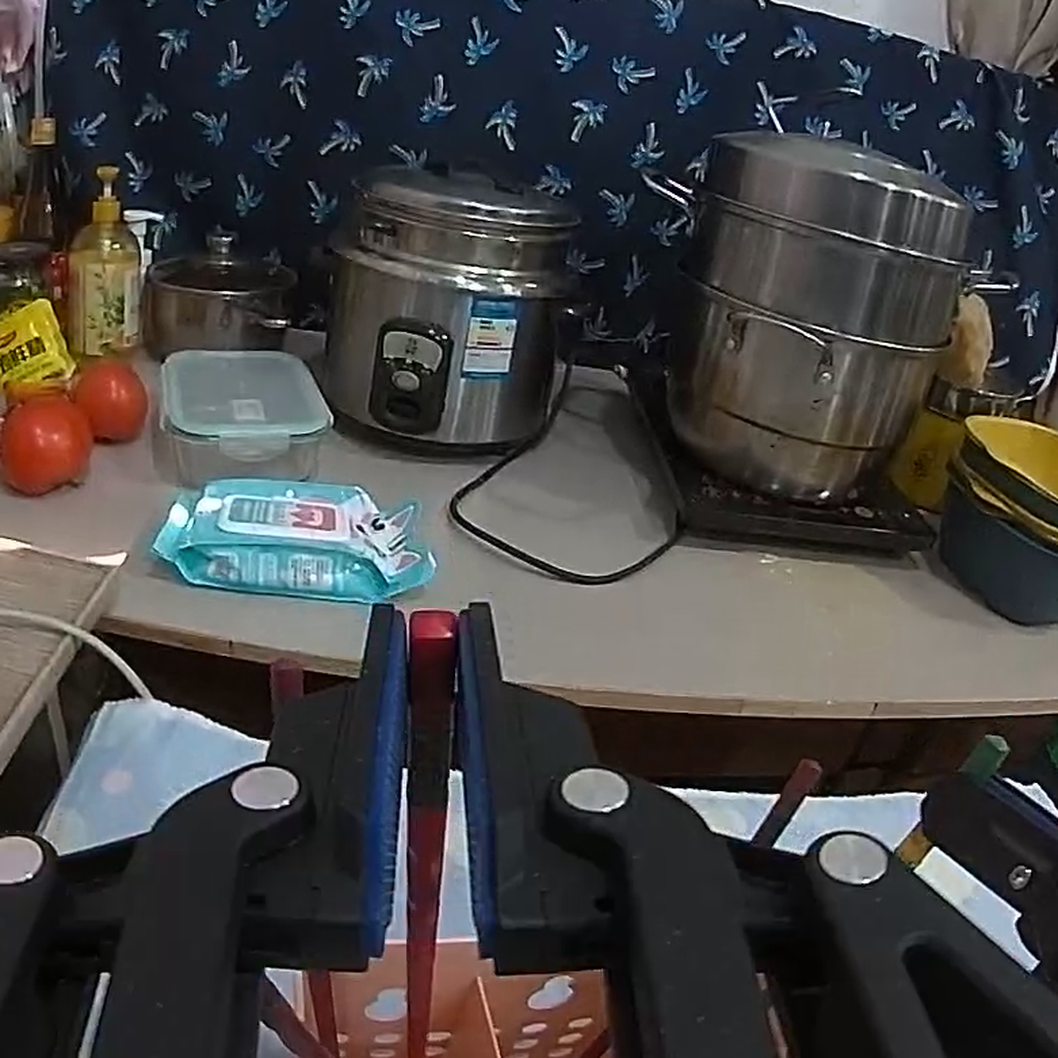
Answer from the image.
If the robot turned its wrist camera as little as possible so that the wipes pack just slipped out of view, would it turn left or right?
right
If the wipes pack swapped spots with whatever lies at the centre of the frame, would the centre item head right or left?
left
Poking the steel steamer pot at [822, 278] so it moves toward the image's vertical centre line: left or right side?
right
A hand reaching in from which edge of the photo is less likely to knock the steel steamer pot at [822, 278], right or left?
left
